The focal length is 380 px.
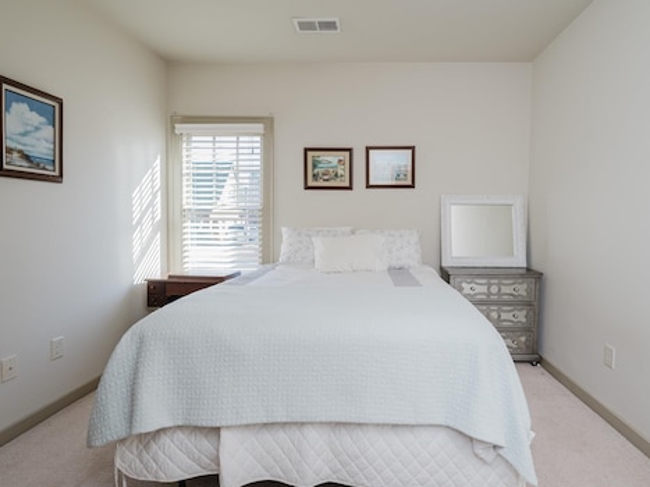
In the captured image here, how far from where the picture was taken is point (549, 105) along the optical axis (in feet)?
9.51

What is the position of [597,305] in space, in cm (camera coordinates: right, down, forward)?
(170, 38, 219)

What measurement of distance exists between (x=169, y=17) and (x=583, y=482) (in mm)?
3654

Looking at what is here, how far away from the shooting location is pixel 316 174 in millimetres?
3513

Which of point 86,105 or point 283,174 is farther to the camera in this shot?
point 283,174

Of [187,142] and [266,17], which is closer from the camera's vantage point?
[266,17]

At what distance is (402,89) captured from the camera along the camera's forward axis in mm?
3383

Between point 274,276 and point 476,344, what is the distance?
1.46 meters

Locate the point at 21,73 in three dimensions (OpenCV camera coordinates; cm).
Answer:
(-159, -91, 224)

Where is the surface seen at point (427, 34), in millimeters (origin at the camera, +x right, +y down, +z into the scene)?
(787, -1576, 2816)

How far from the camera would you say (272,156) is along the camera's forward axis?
355 centimetres

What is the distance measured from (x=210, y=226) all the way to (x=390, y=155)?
1784 mm

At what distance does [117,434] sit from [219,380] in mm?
436

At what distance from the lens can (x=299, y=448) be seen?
1.48m

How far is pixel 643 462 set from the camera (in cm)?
167

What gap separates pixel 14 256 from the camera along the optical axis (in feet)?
7.28

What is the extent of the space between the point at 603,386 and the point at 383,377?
1635mm

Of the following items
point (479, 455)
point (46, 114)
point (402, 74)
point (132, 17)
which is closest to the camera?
point (479, 455)

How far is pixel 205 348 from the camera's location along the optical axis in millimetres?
1514

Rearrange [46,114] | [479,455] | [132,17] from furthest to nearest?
[132,17] > [46,114] > [479,455]

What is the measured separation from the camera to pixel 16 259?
7.31 feet

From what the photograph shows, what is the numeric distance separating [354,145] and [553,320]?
7.27 feet

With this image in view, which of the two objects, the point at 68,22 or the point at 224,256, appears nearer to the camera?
the point at 68,22
